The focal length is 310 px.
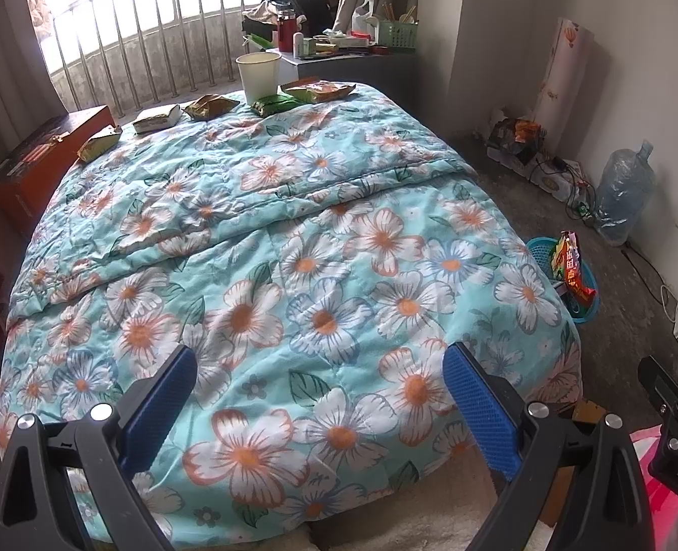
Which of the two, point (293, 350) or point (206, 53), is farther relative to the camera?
point (206, 53)

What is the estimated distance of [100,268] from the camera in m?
0.242

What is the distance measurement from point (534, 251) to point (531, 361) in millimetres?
611

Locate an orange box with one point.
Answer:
(43, 159)

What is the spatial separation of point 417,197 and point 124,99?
2.361m

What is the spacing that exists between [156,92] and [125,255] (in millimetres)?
2218

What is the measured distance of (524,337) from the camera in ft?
0.718

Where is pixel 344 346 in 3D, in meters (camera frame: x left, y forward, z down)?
(-0.004, 0.218, 0.051)

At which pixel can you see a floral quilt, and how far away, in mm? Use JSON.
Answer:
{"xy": [269, 265], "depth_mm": 260}

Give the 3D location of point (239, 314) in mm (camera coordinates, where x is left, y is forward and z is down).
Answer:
(76, 229, 30)

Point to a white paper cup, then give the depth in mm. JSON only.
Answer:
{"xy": [259, 76], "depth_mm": 399}

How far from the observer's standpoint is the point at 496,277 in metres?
0.249

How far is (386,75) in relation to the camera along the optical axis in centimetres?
107.9

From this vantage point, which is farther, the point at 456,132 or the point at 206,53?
the point at 206,53

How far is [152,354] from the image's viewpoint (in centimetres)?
20.2

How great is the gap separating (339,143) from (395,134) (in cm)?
8.6

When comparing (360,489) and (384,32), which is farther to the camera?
(384,32)

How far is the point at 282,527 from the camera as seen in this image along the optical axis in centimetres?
15.9

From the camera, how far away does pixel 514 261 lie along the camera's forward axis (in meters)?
0.266

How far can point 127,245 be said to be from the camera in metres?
0.255
